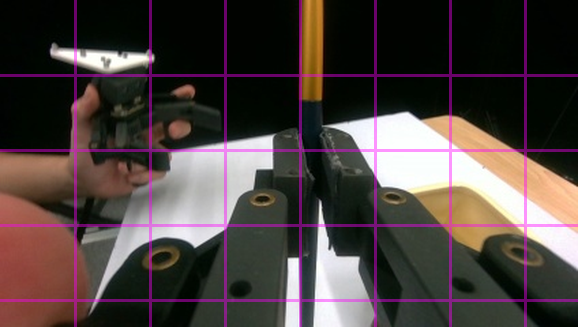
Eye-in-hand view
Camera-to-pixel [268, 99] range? 37.8 inches
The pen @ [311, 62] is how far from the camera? 3.9 inches
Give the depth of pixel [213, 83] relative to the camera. 35.3 inches
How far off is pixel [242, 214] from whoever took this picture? 2.6 inches
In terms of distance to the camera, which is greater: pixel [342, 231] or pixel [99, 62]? Pixel [99, 62]
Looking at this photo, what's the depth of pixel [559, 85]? 43.2 inches
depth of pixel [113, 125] 12.3 inches
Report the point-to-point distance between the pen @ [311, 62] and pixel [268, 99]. 34.7 inches
